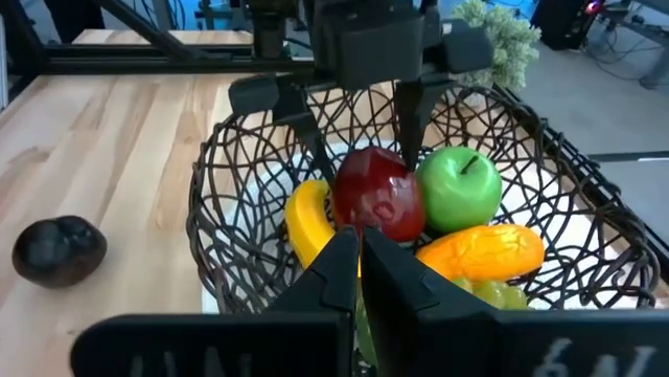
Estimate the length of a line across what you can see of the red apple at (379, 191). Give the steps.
Actual span: about 7.3 cm
Opposite edges: (334, 180), (422, 203)
Span in the image = sqrt((422 - 334)^2 + (203 - 180)^2) = 91 px
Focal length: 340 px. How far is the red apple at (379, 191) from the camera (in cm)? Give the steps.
Distance from the camera = focal length * actual span / span in the image = 340 * 7.3 / 91 = 27.3 cm
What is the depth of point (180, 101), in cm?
50.0
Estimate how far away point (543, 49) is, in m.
2.88
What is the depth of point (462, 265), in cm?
25.1
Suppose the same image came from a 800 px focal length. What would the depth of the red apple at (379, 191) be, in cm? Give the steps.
Distance from the camera = focal length * actual span / span in the image = 800 * 7.3 / 91 = 64.2 cm
